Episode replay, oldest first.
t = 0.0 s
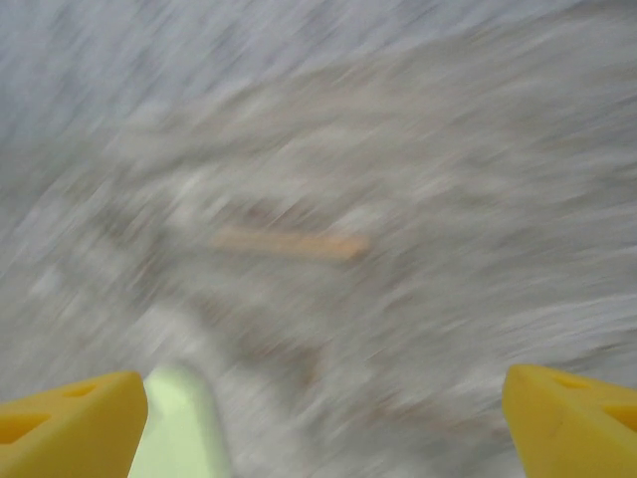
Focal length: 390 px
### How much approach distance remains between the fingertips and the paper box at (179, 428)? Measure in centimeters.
11.8

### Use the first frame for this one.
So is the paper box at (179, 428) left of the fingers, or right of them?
left

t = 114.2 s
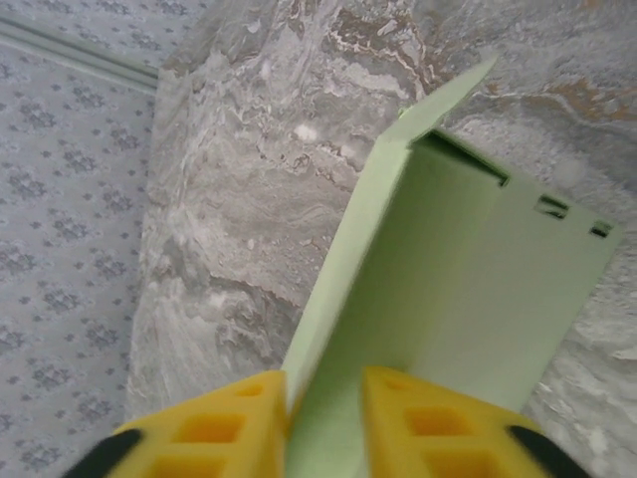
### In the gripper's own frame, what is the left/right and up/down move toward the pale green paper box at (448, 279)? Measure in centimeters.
right by 3.1 and up by 2.1

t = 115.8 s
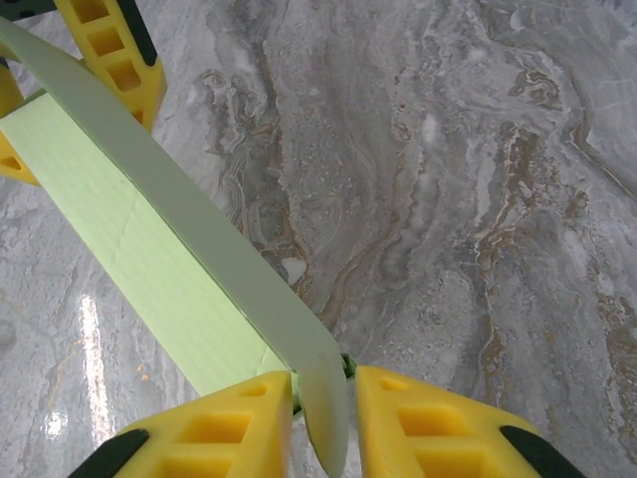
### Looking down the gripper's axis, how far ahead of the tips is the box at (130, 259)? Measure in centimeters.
3.5

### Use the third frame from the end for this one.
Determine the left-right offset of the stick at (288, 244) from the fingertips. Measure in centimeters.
left by 2.7

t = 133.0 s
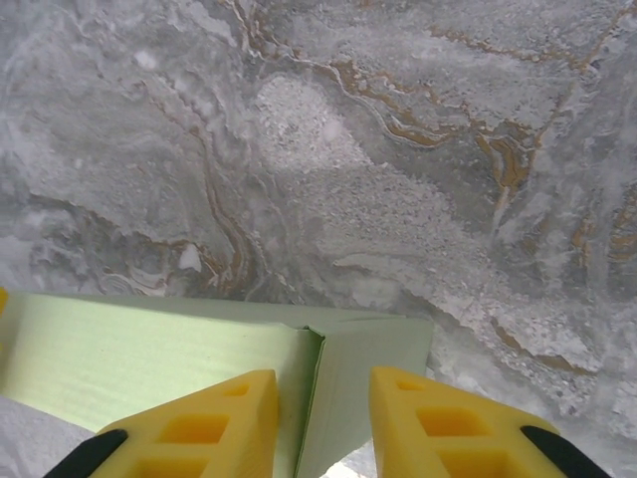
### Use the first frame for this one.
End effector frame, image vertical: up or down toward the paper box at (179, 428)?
down

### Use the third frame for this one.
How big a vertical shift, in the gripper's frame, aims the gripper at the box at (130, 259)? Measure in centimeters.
up by 1.6

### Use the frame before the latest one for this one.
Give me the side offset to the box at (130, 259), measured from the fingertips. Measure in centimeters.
left by 5.8

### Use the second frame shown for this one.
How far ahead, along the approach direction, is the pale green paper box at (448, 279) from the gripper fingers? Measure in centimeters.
1.4

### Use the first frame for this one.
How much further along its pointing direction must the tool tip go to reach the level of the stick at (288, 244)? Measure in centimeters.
22.6

